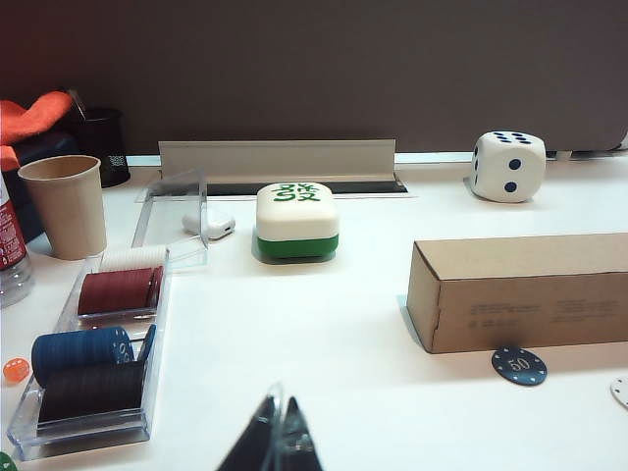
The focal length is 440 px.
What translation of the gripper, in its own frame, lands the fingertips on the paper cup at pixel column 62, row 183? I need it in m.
Using the gripper's own axes, the move from the fingertips to the paper cup at pixel column 62, row 183 is 0.242 m to the left, 0.084 m down and 0.332 m forward.
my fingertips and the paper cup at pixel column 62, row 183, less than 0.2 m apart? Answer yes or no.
No.
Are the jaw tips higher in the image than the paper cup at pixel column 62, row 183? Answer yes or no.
No.
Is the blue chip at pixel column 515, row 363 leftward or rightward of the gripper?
Right, no doubt.
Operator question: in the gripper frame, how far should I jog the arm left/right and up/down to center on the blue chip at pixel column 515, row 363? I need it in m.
To line the gripper up with the blue chip at pixel column 515, row 363 in its own frame, it should move 0.152 m to the right and 0.166 m down.
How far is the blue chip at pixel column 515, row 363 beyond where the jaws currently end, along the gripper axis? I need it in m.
0.184 m forward.
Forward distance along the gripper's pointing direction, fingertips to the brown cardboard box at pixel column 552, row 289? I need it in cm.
20.9 cm or so.
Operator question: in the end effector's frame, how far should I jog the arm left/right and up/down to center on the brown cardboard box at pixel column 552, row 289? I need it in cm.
Move 17.8 cm to the right and 11.6 cm down.
